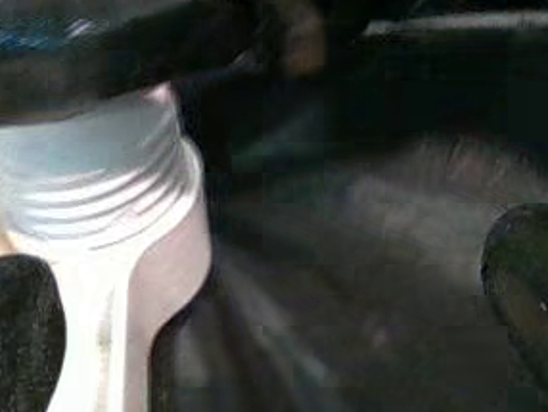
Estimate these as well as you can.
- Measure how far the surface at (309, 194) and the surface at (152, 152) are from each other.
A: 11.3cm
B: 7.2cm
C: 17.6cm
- B
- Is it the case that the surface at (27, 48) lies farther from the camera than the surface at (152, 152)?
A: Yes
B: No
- B
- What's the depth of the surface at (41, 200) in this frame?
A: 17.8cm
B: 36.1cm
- A
